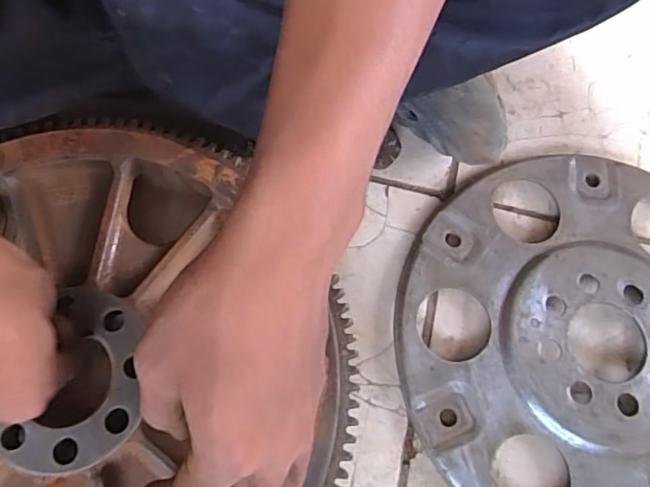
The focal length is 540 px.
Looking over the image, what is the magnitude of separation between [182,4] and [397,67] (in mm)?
162

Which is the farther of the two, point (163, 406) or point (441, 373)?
point (441, 373)

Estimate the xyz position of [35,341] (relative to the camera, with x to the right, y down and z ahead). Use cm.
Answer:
(-11.8, 3.9, 21.6)

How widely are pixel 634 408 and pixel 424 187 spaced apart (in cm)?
19.3

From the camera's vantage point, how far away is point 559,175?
0.40 m

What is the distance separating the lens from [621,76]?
438mm

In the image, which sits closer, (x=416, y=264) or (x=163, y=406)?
(x=163, y=406)

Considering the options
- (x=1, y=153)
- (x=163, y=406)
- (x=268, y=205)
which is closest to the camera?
(x=268, y=205)

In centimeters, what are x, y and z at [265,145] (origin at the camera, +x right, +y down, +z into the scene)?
(-2.4, -4.0, 20.9)

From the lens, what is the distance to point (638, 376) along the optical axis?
35.6 cm

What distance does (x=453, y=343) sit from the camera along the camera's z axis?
368 millimetres

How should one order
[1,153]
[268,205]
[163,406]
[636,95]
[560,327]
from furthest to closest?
[636,95] > [560,327] > [1,153] > [163,406] > [268,205]

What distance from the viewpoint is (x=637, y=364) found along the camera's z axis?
367 mm

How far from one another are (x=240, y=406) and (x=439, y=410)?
7.03 inches

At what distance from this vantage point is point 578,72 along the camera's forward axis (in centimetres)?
43.3

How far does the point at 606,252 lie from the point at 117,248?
0.32 meters

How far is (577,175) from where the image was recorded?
0.40 meters

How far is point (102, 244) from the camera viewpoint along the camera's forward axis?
0.32m

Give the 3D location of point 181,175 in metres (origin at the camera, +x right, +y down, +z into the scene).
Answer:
(-0.094, -0.045, 0.342)

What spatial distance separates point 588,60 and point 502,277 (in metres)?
0.21

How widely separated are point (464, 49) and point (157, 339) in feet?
0.68

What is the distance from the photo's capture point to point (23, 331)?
8.25 inches

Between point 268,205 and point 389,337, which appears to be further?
point 389,337
